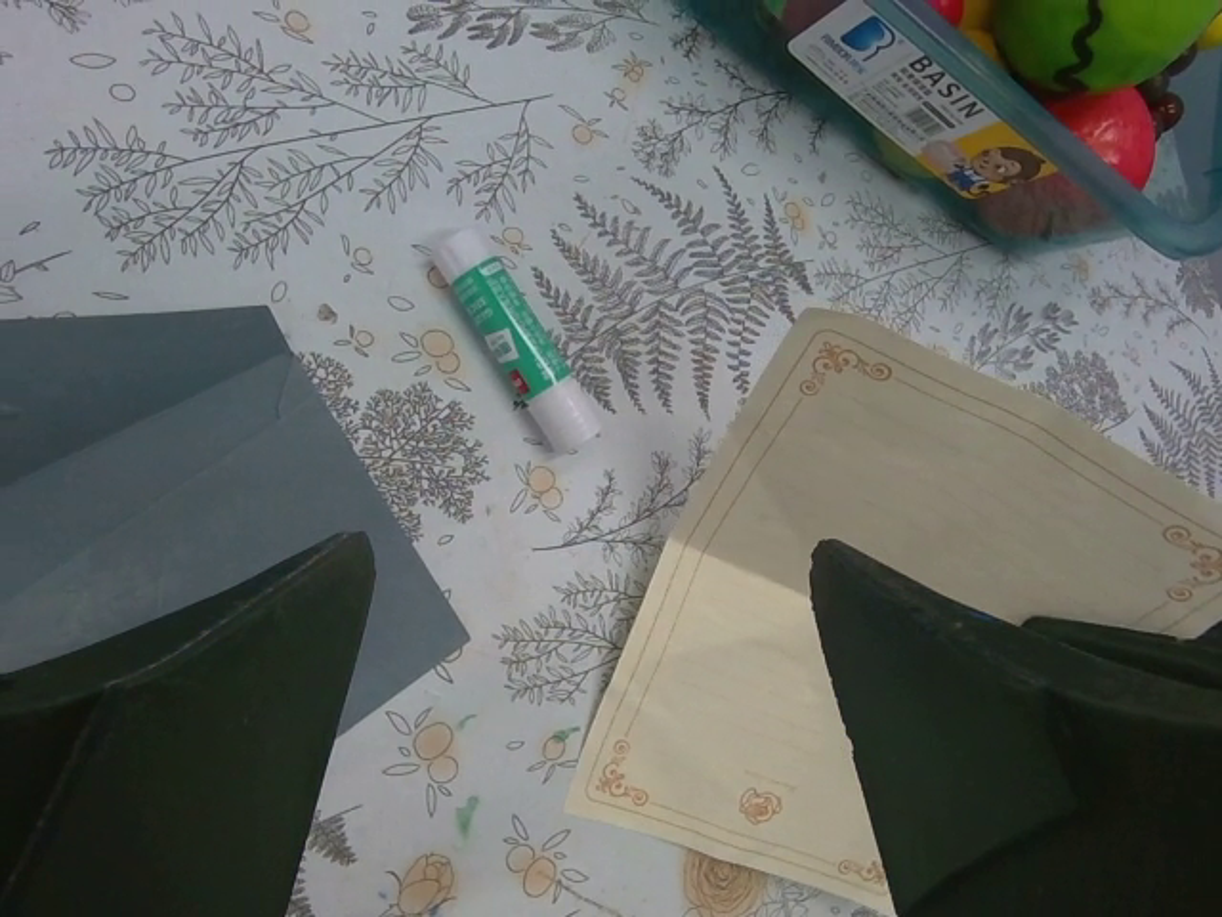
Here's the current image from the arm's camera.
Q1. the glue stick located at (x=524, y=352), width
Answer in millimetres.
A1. 19

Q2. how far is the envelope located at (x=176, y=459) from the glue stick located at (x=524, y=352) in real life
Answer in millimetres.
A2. 111

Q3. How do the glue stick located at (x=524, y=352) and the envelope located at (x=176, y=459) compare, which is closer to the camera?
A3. envelope

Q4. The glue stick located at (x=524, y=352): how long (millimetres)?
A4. 82

